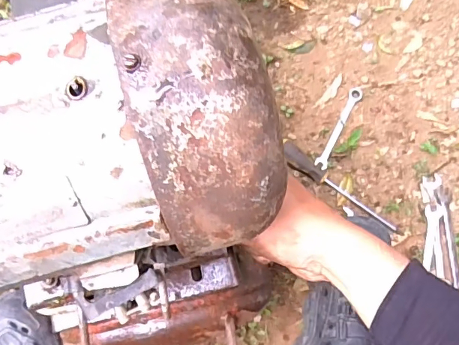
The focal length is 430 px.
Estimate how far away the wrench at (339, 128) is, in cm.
73.5
